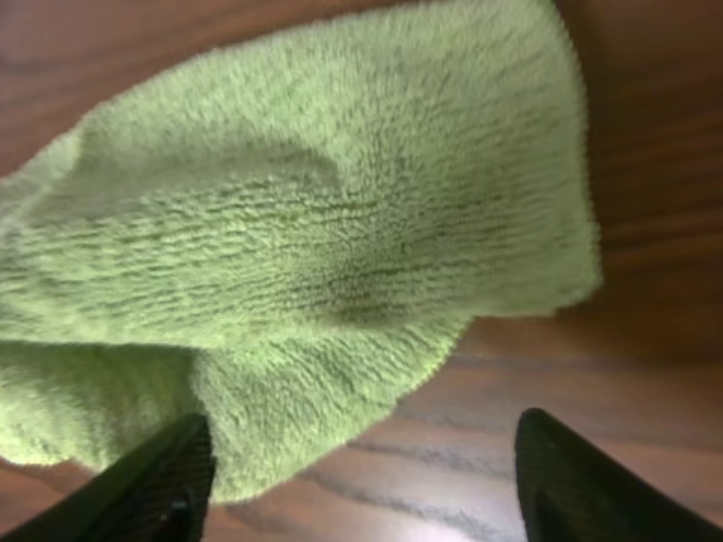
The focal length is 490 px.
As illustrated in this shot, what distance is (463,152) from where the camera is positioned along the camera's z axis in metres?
0.134

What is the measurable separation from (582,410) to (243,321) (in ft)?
0.318

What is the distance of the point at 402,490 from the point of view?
0.157 metres

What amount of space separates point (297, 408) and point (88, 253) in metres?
0.078

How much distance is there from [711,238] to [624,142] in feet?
0.110

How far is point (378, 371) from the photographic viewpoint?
15.3 centimetres

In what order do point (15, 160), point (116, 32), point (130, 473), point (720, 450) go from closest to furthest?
point (130, 473)
point (720, 450)
point (116, 32)
point (15, 160)

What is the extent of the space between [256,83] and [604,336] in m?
0.126

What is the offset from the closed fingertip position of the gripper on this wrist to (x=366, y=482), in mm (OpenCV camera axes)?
(3, 36, 67)

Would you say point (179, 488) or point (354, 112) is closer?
point (179, 488)

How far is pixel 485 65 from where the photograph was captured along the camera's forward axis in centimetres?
13.4

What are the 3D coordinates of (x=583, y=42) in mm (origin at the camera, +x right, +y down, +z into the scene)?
(64, -66, 140)

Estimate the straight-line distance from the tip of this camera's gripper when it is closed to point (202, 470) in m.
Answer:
0.029

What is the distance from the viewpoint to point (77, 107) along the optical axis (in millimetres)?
234

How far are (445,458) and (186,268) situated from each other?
9.6 centimetres

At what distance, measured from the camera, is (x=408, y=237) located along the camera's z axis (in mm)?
135

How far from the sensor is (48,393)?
14.0 cm

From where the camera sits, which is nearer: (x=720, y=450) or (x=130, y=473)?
(x=130, y=473)

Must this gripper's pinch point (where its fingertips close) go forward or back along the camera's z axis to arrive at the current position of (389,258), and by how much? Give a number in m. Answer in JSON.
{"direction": "forward", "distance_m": 0.040}

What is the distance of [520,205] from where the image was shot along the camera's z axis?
133mm

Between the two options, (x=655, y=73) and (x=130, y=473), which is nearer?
(x=130, y=473)

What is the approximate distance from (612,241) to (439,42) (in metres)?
0.073

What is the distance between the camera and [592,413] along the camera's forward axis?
135 millimetres

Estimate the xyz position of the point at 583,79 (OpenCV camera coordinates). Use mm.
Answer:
(63, -55, 139)

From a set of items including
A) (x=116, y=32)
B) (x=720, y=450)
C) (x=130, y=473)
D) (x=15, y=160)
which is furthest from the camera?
(x=15, y=160)

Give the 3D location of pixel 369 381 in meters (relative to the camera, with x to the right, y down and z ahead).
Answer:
(0.003, 0.035, 0.154)

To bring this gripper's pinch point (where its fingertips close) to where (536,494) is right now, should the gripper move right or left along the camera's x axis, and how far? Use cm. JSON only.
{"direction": "right", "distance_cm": 3.0}
